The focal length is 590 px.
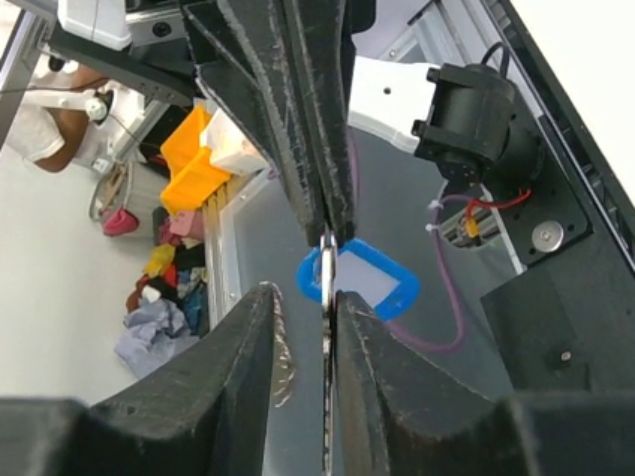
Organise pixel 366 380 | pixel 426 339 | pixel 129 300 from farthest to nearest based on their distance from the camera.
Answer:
pixel 129 300
pixel 426 339
pixel 366 380

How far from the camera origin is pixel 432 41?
0.730 m

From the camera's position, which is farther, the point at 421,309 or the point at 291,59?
the point at 421,309

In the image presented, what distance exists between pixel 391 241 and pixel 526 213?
0.577ft

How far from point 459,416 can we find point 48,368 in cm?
251.6

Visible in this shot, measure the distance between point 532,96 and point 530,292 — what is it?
0.209m

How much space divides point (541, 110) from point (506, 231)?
0.131 meters

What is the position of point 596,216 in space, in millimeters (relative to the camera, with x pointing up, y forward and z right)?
(19, 507, 241)

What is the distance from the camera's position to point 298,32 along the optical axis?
133mm

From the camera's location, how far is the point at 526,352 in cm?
52.1

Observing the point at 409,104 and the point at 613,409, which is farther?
the point at 409,104

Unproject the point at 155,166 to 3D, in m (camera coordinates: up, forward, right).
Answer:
(0.333, 2.741, -0.758)

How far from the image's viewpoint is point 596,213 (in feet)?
1.667

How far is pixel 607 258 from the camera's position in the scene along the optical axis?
49.1 cm

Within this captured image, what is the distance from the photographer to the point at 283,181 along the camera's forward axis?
15.2cm

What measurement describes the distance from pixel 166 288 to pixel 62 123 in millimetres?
1295

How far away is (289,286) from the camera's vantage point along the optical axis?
807 mm

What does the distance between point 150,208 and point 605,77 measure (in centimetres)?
254.0

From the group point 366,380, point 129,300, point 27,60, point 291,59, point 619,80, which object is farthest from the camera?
point 129,300

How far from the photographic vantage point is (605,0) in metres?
0.559

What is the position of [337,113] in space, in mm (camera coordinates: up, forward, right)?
(29, 137, 5)

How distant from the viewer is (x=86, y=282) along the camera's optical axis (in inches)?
102.48
